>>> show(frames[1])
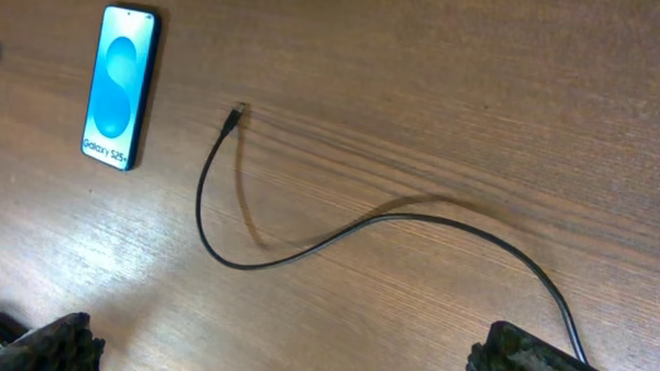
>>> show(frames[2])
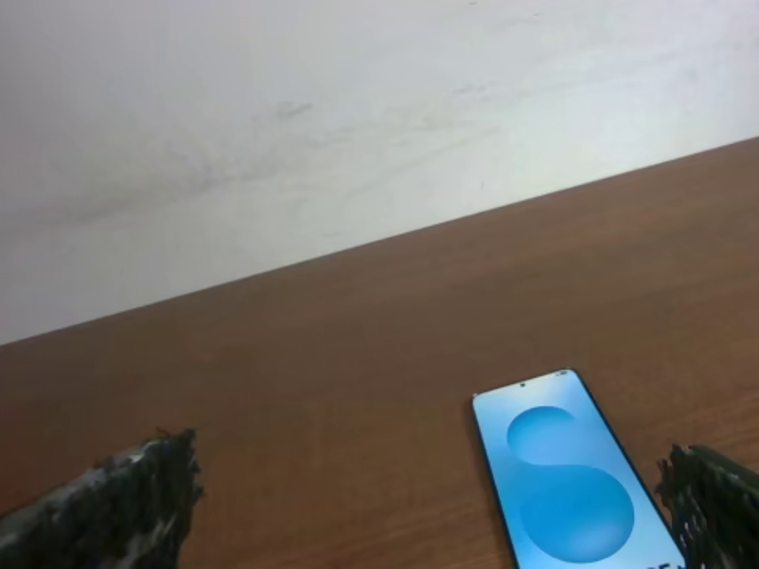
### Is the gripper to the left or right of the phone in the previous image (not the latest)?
right

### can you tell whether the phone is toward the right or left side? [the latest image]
right

